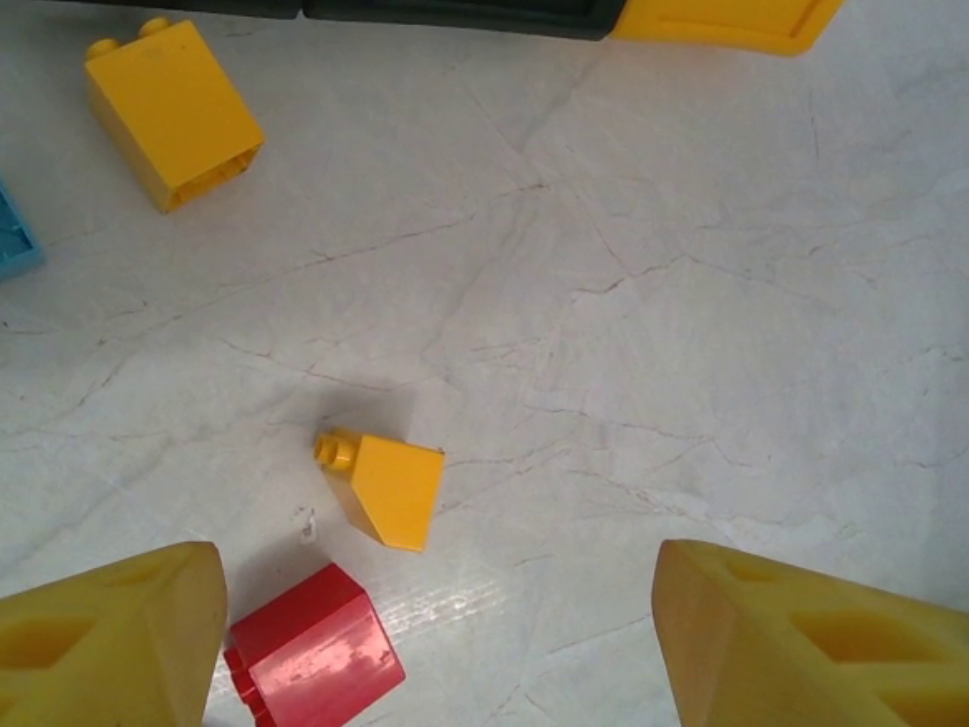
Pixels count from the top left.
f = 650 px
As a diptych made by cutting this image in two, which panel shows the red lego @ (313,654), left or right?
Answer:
left
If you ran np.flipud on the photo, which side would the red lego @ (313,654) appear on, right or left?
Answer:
left
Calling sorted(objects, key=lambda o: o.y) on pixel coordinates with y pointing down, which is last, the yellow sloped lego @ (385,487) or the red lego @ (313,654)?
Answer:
the red lego
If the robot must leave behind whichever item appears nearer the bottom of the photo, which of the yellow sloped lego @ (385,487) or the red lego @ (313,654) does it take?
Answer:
the yellow sloped lego
